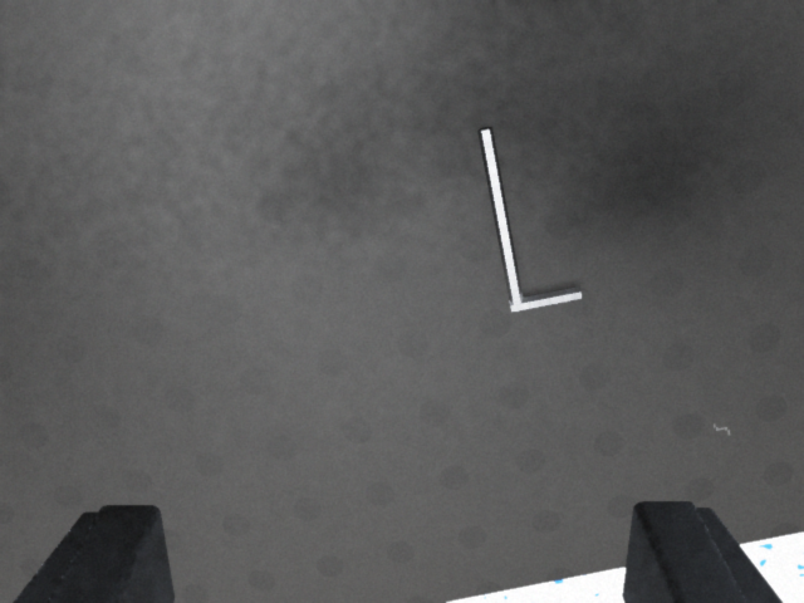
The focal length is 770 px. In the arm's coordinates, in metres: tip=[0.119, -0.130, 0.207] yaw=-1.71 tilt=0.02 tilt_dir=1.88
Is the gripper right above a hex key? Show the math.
Hex key: at (506, 235)
Going straight down, the gripper lands at: (407, 273)
Error right in the image ≈ 0.027 m
Error up in the image ≈ 0.012 m
Image right, in the arm's axes = (cos(yaw), sin(yaw)) = (cos(-1.71), sin(-1.71)) = (-0.139, -0.990)
Image up, in the arm's axes = (-sin(yaw), cos(yaw)) = (0.990, -0.139)
Move = error right × image right + error up × image up = 0.027 × (-0.139, -0.990) + 0.012 × (0.990, -0.139) = (0.008, -0.028) m
Target = tip + move = (0.119, -0.130) + (0.008, -0.028) = (0.127, -0.158) m
Length of the move = √(0.008² + (-0.028)²) = 0.029 m
Lined up (within 0.02 m)? 0.029 ≥ 0.02, so no
